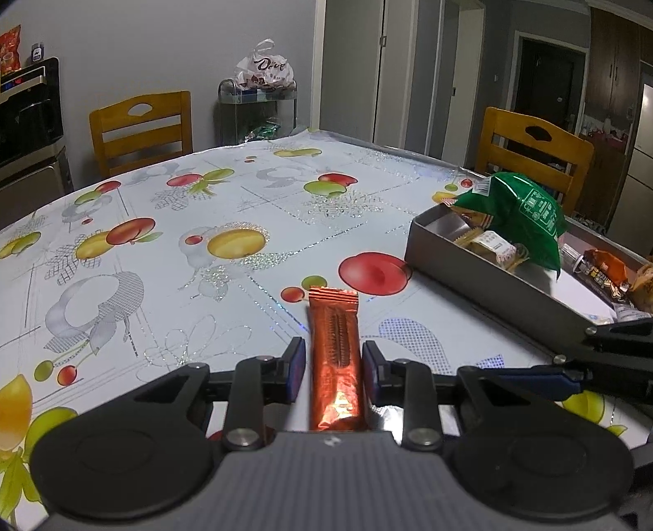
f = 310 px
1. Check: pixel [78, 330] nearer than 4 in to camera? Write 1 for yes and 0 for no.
0
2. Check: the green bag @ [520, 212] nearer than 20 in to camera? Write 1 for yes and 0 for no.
1
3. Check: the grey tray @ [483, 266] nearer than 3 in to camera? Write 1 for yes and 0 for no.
0
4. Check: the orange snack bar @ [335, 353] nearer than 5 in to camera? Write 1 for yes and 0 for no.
0
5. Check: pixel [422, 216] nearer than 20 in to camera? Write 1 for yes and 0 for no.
1
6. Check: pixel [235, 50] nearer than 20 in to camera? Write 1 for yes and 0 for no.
0
